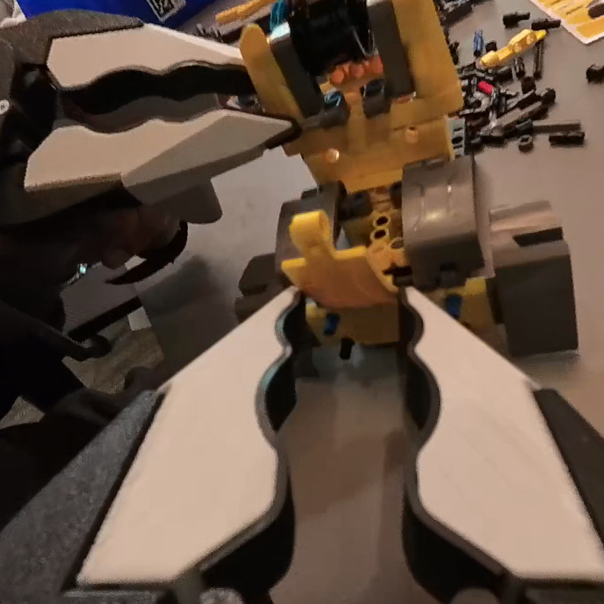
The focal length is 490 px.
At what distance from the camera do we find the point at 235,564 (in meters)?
0.07

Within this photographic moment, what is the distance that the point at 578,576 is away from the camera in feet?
0.19

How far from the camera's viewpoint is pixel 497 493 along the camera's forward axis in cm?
6.9

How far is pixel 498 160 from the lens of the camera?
25.1cm

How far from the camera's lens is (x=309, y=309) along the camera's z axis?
18.5 centimetres

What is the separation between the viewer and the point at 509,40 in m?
0.32

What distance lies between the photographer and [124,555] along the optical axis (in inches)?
2.61

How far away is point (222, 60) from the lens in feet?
0.63

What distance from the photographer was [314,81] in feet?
0.59
